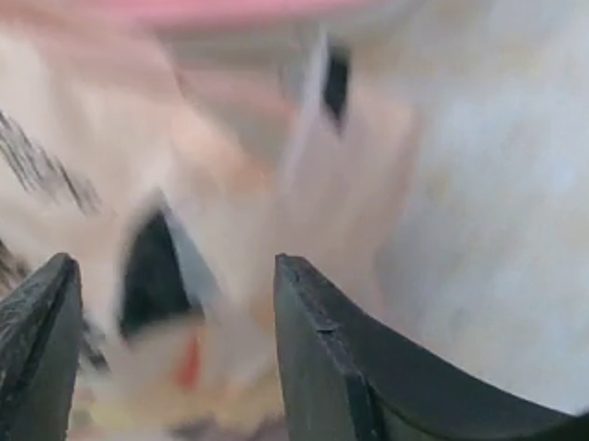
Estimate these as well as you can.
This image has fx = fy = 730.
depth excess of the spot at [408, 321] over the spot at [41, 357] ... 24.6 centimetres
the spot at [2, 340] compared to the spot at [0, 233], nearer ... The spot at [2, 340]
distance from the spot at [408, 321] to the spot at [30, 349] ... 26.9 centimetres
